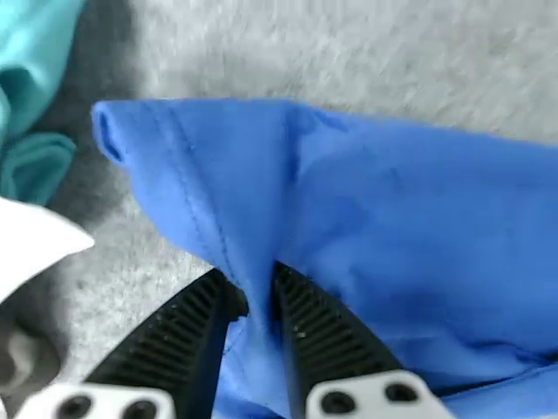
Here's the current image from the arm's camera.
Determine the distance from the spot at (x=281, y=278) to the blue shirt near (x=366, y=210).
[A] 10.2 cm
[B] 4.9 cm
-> [B]
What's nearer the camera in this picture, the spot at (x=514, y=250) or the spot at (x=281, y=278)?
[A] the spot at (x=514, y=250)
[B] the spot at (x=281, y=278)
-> [B]
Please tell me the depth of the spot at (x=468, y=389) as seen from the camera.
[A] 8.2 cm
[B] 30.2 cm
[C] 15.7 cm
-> [C]
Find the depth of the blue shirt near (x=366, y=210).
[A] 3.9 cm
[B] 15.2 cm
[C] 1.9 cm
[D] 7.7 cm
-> [B]
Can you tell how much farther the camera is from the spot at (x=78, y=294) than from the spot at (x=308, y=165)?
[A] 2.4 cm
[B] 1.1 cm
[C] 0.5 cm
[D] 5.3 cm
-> [A]
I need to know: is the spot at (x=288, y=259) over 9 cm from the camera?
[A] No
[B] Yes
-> [B]
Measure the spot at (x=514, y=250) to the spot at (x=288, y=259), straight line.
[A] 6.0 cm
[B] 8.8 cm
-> [B]
